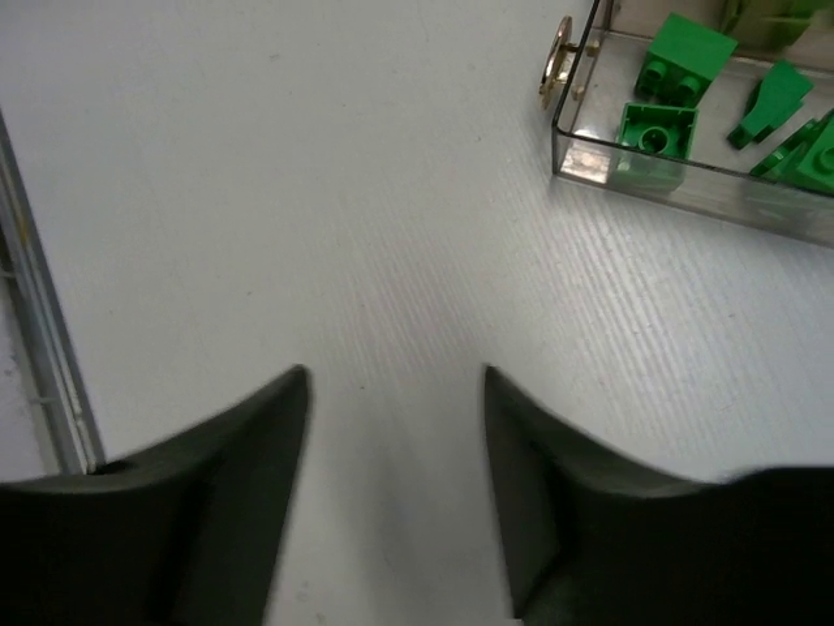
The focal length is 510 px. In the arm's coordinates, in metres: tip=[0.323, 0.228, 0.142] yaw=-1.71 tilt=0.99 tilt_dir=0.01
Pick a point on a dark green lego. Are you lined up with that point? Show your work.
Dark green lego: at (687, 52)
Spot straight below the gripper: (458, 372)
Error right in the image ≈ 0.108 m
Error up in the image ≈ 0.140 m
Image right, in the arm's axes = (cos(yaw), sin(yaw)) = (cos(-1.71), sin(-1.71)) = (-0.139, -0.990)
Image up, in the arm's axes = (-sin(yaw), cos(yaw)) = (0.990, -0.139)
Move = error right × image right + error up × image up = 0.108 × (-0.139, -0.990) + 0.140 × (0.990, -0.139) = (0.124, -0.126) m
New position = tip + move = (0.323, 0.228) + (0.124, -0.126) = (0.447, 0.102) m
Length of the move = √(0.124² + (-0.126)²) = 0.177 m
Lined up (within 0.02 m)? 0.177 ≥ 0.02, so no
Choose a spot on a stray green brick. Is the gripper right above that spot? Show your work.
Stray green brick: at (774, 101)
Spot straight below the gripper: (458, 372)
Error right in the image ≈ 0.148 m
Error up in the image ≈ 0.122 m
Image right, in the arm's axes = (cos(yaw), sin(yaw)) = (cos(-1.71), sin(-1.71)) = (-0.139, -0.990)
Image up, in the arm's axes = (-sin(yaw), cos(yaw)) = (0.990, -0.139)
Move = error right × image right + error up × image up = 0.148 × (-0.139, -0.990) + 0.122 × (0.990, -0.139) = (0.100, -0.163) m
New position = tip + move = (0.323, 0.228) + (0.100, -0.163) = (0.423, 0.065) m
Length of the move = √(0.100² + (-0.163)²) = 0.191 m
Lined up (within 0.02 m)? 0.191 ≥ 0.02, so no
